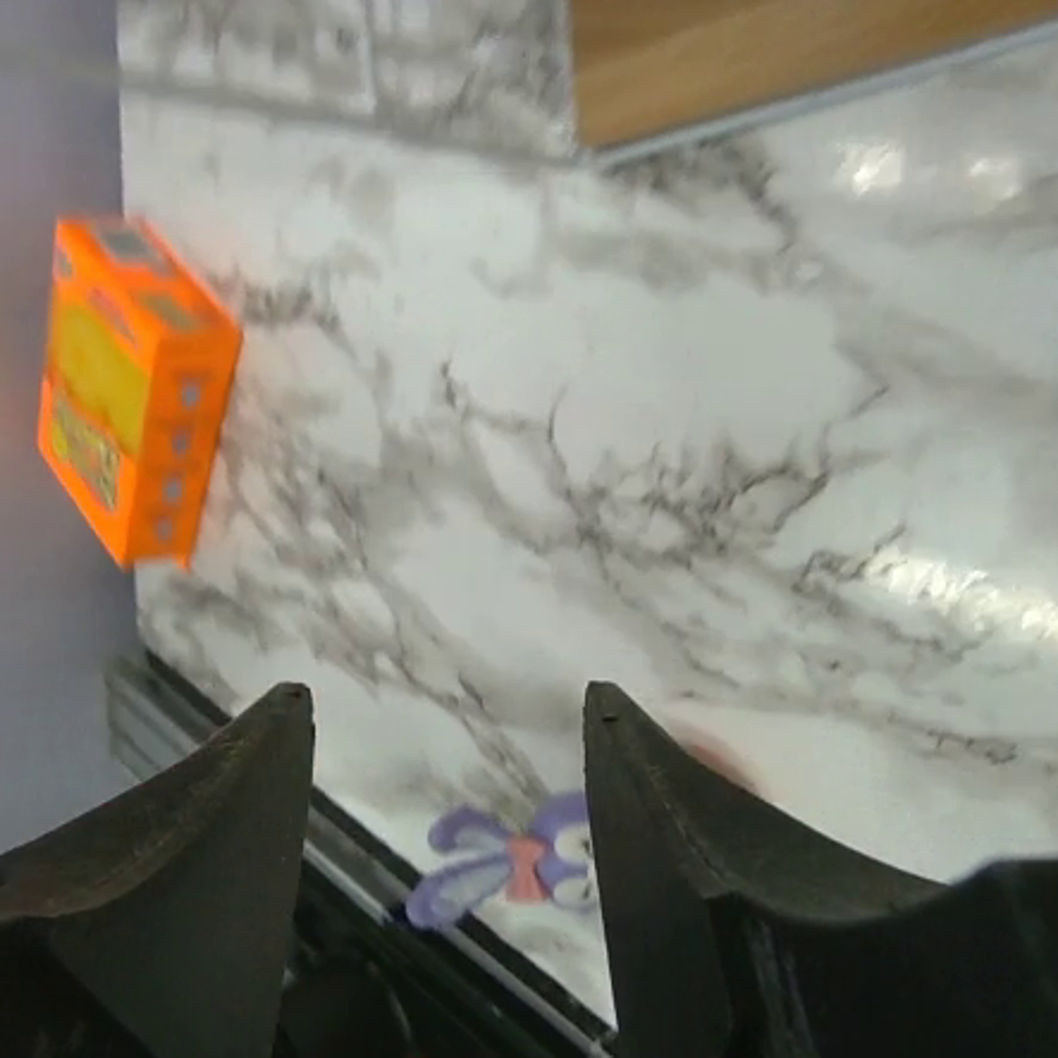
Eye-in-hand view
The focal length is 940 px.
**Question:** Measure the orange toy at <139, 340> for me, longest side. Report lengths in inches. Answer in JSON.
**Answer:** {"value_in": 6.4}

